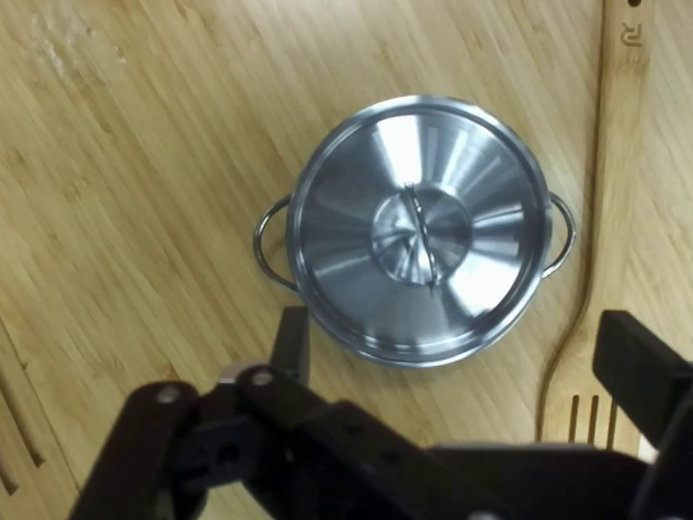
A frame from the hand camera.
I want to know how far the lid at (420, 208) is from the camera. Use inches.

about 9.1 inches

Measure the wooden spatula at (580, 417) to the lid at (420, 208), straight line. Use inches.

about 6.9 inches

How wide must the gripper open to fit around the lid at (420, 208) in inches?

about 4.7 inches

